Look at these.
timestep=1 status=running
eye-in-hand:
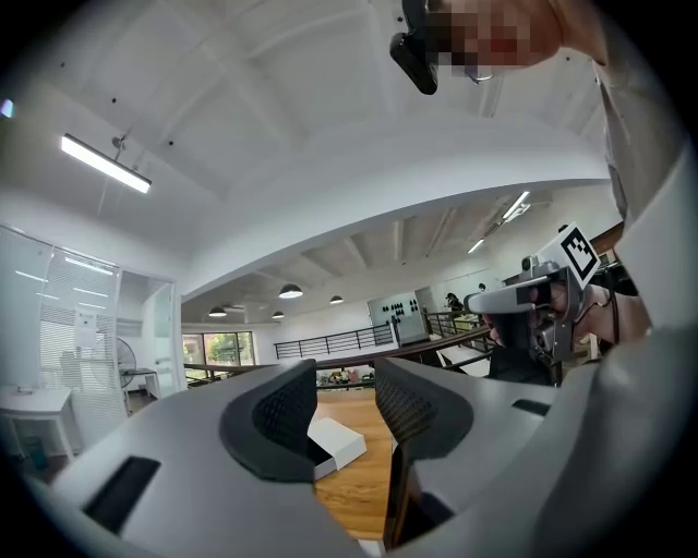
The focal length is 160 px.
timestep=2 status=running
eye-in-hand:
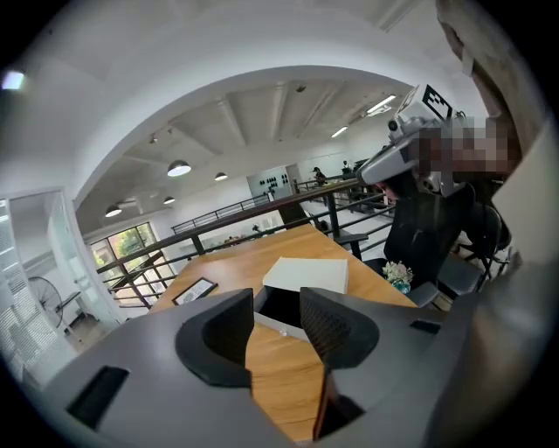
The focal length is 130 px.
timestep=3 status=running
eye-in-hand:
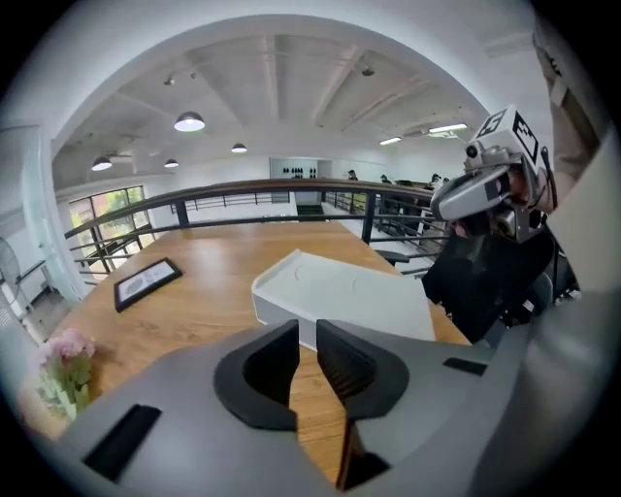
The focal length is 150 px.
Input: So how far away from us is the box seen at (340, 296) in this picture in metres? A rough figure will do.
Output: 0.2 m.
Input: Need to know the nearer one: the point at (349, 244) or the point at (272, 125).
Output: The point at (349, 244).
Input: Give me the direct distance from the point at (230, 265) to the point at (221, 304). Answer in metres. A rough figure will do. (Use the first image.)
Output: 3.9 m.
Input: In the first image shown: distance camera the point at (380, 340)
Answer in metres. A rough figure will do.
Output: 6.5 m.
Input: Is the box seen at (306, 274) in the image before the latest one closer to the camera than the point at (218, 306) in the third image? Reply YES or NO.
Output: NO.
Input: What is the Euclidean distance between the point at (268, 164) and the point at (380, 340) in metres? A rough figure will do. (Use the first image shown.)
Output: 6.7 m.
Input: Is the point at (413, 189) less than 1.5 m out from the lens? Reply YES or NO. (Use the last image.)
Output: YES.
